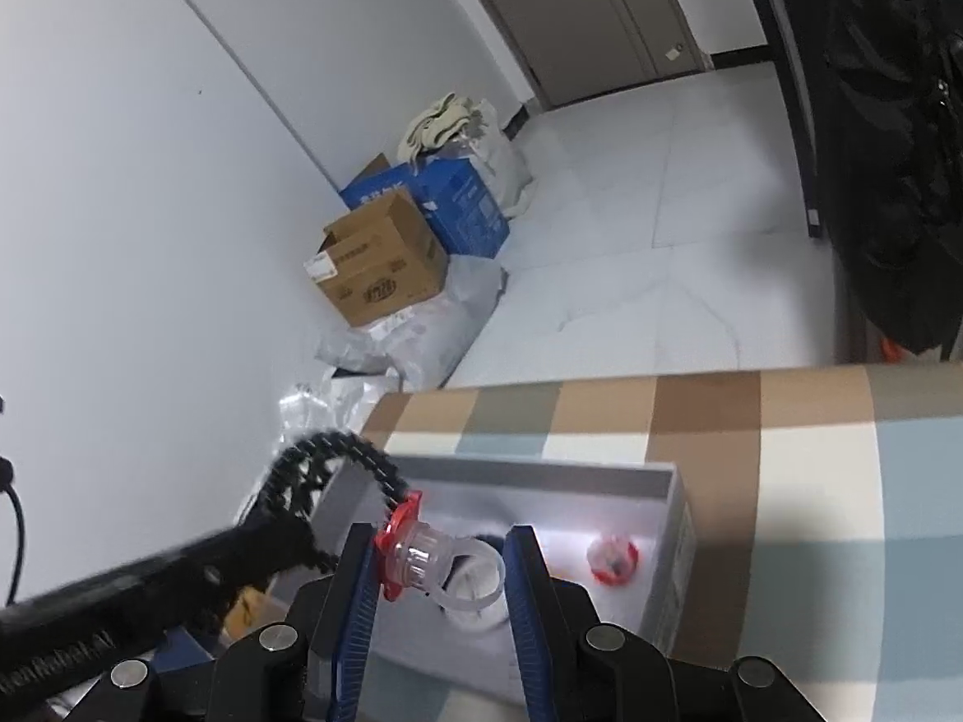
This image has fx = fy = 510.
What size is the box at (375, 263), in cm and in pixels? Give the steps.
Physical size ≈ 28.9 cm
Edges: (327, 295), (430, 228)
Size in pixels = √((430 - 327)² + (295 - 228)²) = 123 px
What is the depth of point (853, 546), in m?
0.156
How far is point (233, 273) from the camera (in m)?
1.051
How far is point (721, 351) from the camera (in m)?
0.776
